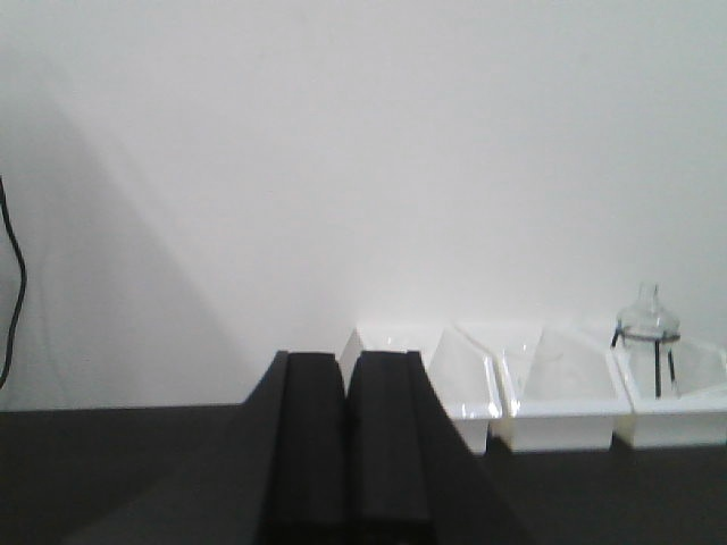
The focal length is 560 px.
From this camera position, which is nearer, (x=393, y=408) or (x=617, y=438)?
(x=393, y=408)

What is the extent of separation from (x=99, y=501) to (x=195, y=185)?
441 millimetres

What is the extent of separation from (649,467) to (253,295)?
564 mm

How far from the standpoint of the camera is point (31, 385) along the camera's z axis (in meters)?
0.827

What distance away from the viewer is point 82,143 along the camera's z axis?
2.677 ft

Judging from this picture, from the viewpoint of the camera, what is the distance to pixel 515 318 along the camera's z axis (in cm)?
90.7

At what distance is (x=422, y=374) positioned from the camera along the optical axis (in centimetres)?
10.6

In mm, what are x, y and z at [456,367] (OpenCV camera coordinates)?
(151, 172, 797)

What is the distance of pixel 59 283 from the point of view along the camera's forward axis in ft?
2.705

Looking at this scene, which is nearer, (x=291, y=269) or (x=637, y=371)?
(x=637, y=371)

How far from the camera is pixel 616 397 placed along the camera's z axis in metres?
0.693

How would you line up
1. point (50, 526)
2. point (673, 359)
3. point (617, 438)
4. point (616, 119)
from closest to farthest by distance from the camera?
1. point (50, 526)
2. point (617, 438)
3. point (673, 359)
4. point (616, 119)

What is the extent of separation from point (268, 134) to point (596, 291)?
583 mm

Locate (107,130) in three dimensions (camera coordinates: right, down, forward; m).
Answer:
(-0.351, -0.169, 0.819)

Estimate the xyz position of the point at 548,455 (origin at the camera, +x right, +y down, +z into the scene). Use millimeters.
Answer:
(240, 255, 684)

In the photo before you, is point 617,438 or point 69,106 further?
point 69,106

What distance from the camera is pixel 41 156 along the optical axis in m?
0.811

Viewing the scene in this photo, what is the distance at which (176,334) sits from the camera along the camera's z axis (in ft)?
2.782

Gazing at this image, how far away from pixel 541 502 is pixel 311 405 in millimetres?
565

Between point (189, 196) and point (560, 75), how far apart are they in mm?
605

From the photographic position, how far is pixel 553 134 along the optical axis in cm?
89.3

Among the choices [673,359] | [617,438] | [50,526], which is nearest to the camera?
[50,526]

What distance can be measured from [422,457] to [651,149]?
976 mm
